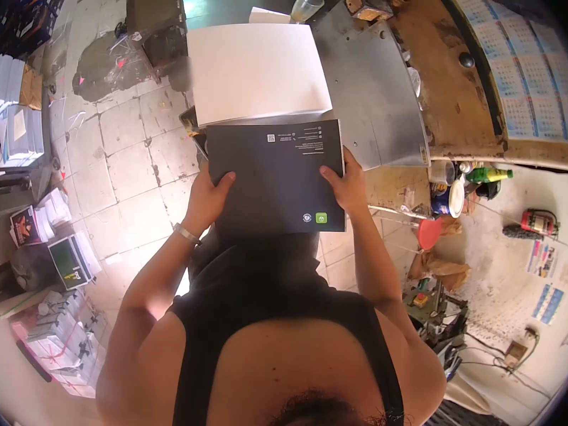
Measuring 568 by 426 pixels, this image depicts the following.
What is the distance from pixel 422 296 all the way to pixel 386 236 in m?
0.607

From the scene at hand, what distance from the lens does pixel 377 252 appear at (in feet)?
1.298

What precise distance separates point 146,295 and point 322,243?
1.258m

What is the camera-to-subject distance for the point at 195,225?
0.375 meters

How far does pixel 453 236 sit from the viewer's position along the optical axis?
134.3cm

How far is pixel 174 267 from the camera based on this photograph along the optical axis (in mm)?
342

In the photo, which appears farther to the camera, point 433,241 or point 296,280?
point 433,241

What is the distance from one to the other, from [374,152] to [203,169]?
1.507ft

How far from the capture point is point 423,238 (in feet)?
4.007

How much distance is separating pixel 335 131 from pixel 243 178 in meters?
0.219

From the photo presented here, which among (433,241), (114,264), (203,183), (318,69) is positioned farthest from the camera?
(433,241)

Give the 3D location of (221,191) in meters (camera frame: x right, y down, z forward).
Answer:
(-0.115, -0.040, 0.396)

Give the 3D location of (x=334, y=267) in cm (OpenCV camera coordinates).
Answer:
(34.6, 37.1, 145.0)

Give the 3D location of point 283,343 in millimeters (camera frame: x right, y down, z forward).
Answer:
(2, 118, 174)

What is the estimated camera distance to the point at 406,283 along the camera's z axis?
68.30 inches

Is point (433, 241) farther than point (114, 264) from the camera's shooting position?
Yes

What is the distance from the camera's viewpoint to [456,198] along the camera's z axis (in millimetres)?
457

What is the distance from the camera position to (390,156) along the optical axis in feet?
1.801

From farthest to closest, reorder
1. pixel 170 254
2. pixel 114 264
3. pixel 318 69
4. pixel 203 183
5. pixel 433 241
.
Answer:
1. pixel 433 241
2. pixel 114 264
3. pixel 318 69
4. pixel 203 183
5. pixel 170 254

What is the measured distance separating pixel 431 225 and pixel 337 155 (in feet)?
4.000

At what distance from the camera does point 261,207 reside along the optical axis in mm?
465

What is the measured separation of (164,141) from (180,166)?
0.173 metres

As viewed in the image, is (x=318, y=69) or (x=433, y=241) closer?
(x=318, y=69)
